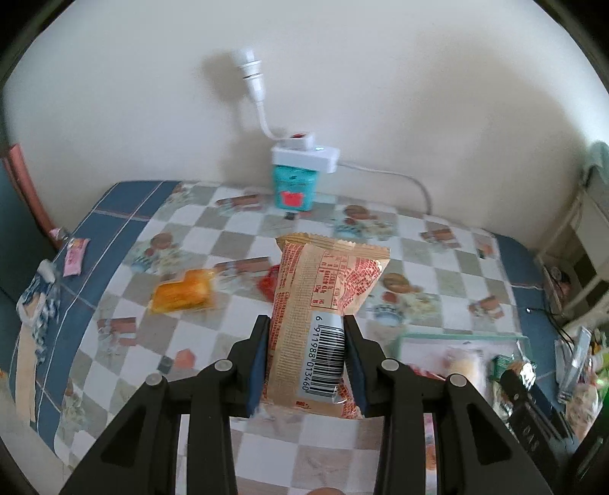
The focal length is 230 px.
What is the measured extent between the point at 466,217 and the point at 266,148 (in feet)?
1.596

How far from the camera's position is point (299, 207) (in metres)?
0.445

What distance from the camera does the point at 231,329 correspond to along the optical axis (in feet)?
0.977

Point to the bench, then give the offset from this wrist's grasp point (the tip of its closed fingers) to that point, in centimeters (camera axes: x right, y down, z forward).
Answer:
(438, 263), offset (25.5, -3.2, 26.1)

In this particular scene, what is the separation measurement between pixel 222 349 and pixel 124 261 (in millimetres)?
271

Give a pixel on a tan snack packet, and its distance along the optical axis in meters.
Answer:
(324, 316), 0.102 meters

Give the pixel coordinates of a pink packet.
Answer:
(75, 256)

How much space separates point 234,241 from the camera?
39.4 centimetres

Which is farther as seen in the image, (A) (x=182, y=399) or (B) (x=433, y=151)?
(B) (x=433, y=151)

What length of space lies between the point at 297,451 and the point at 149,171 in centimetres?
68.0

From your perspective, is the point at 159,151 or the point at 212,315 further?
the point at 159,151

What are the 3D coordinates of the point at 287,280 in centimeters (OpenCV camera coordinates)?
(-0.8, 0.9, 11.4)

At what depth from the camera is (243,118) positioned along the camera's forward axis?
15.05 inches

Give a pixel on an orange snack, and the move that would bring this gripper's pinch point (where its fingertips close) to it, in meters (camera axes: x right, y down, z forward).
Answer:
(183,291), offset (-0.160, 0.006, 0.152)

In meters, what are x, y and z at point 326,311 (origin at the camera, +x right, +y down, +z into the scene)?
(0.010, 0.022, 0.103)

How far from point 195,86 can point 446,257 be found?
603 millimetres

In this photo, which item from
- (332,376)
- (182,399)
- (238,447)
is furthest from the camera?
(238,447)

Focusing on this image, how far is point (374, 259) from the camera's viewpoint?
11.8 cm

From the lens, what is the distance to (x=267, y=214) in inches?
17.45

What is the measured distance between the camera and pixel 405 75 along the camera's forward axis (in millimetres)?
270

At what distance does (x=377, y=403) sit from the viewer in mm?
64
